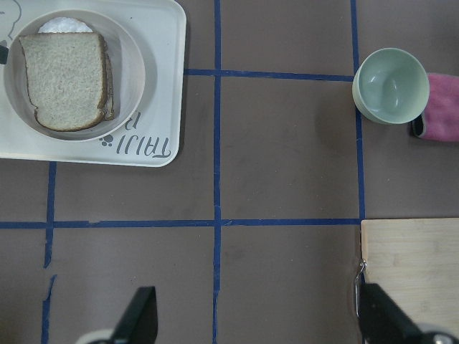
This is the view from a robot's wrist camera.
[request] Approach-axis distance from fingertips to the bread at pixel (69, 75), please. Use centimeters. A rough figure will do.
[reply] 32 cm
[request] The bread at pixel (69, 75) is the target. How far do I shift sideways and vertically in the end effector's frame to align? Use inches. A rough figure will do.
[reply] 9 in left; 6 in up
